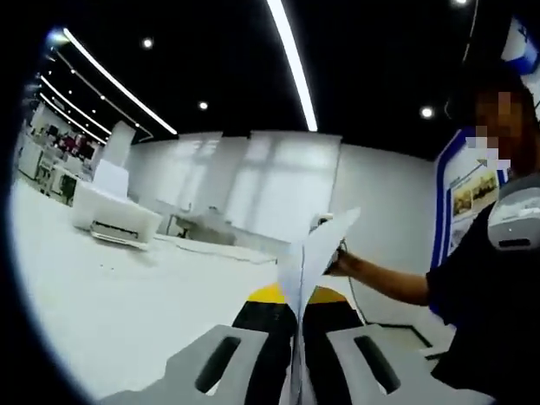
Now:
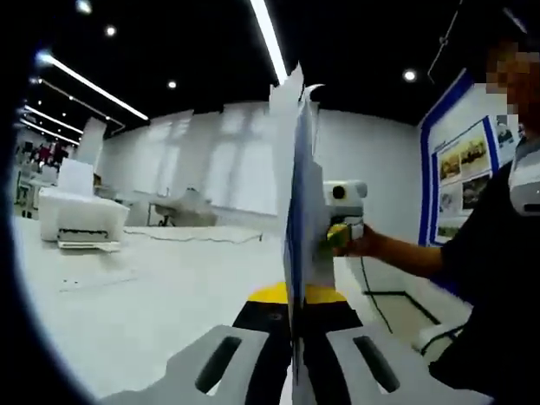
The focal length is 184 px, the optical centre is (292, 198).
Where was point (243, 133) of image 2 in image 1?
[269, 161]
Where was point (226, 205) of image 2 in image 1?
[246, 228]
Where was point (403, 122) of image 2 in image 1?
[420, 157]
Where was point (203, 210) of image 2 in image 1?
[223, 229]
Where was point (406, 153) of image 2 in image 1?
[423, 188]
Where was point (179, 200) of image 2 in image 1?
[201, 217]
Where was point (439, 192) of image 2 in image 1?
[451, 227]
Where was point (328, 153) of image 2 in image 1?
[347, 186]
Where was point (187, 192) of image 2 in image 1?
[209, 210]
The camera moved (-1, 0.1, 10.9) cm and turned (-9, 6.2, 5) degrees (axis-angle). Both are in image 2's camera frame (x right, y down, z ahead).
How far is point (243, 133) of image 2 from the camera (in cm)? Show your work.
Same point in image 1: (269, 161)
Lens distortion: too large to triangulate
Estimated depth ≈ 270.9 cm
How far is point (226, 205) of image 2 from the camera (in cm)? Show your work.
Same point in image 1: (246, 228)
Lens distortion: small
Without the rotation = (246, 228) rotated by (9, -6.2, -5) degrees = (227, 204)
Disparity in x = 227 - 226 = 1 px, too small to triangulate
Estimated depth ≈ 257.0 cm
